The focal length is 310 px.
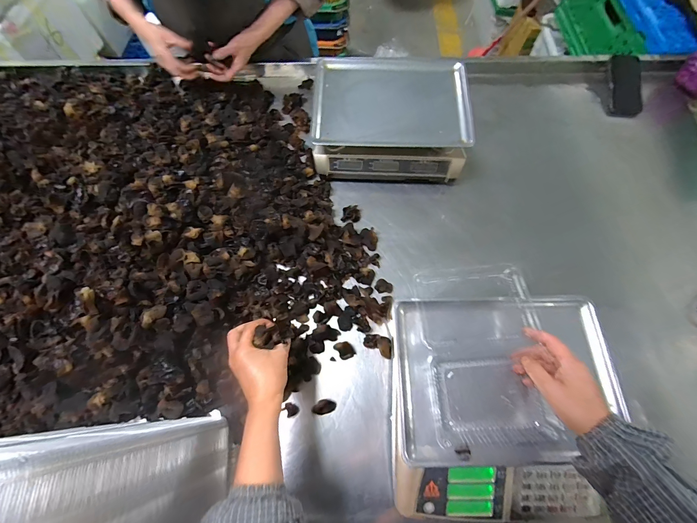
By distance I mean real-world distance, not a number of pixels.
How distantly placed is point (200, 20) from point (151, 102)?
0.786ft

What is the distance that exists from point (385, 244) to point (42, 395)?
2.166 ft

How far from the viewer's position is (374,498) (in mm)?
516

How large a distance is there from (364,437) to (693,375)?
68.6 cm

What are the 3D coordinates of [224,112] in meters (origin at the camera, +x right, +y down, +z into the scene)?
(-0.306, -0.369, 0.760)

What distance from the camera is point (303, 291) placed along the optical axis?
0.625 metres

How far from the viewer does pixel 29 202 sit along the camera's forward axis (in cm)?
66.5

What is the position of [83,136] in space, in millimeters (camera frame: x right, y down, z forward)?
(-572, -271, 664)

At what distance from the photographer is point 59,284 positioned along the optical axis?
546 mm

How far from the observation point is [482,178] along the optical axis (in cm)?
73.8

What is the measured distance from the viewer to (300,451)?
539 millimetres

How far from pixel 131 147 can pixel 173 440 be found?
2.014 ft

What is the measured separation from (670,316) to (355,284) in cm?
64.9

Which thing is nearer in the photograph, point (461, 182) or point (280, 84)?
point (461, 182)

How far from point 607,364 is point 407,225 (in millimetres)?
428

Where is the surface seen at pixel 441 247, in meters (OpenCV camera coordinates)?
(0.206, -0.032, 0.679)

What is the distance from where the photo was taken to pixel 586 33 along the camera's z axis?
1131 mm

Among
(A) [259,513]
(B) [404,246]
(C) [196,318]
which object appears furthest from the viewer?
(B) [404,246]

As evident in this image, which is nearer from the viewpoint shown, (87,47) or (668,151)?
(668,151)

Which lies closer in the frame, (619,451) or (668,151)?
(619,451)

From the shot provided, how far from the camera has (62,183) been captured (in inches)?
26.10

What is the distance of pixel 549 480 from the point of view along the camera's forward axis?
0.472 metres

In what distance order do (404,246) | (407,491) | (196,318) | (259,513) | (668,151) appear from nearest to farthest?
1. (259,513)
2. (407,491)
3. (196,318)
4. (404,246)
5. (668,151)
